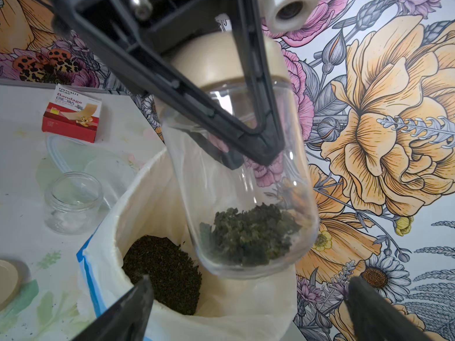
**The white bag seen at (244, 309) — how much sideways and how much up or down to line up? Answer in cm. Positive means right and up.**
(-1.0, -20.8)

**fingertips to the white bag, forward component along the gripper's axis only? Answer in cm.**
11.2

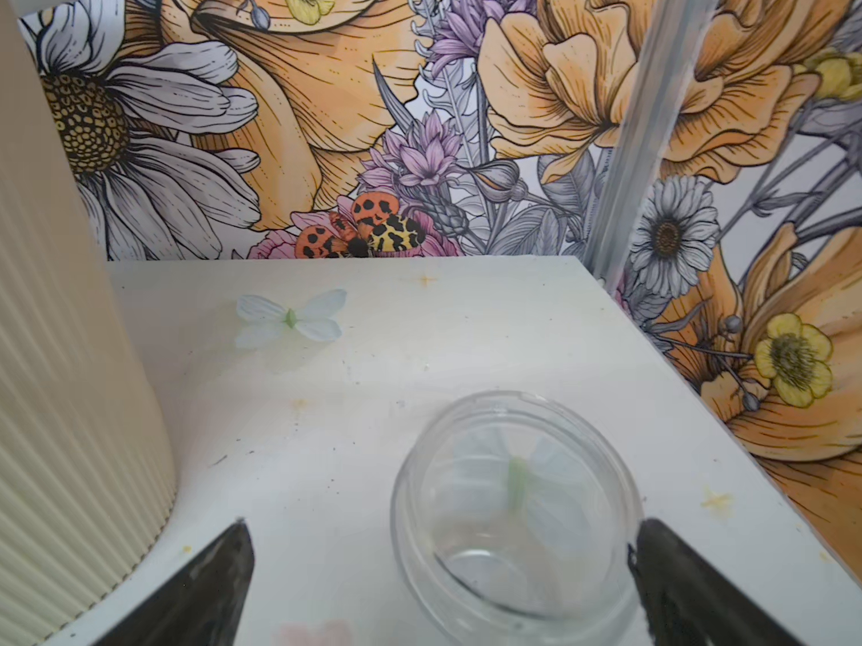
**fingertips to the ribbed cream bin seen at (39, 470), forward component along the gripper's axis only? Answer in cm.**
3.9

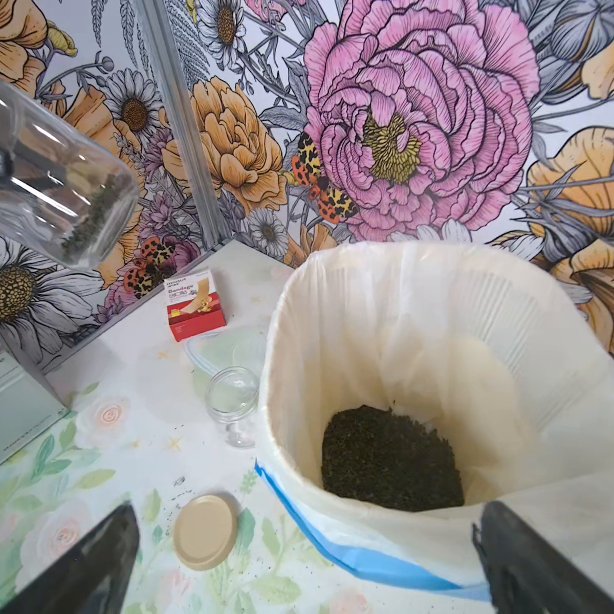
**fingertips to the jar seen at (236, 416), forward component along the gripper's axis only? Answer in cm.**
30.5

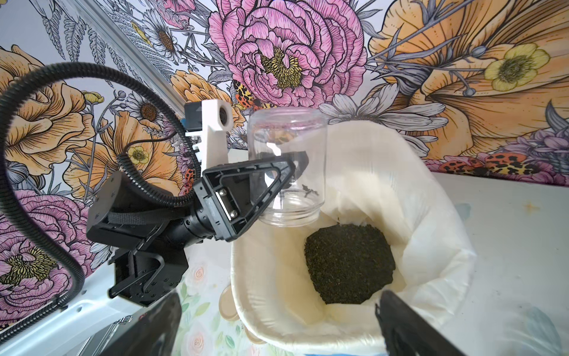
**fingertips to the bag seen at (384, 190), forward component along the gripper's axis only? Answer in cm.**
23.9

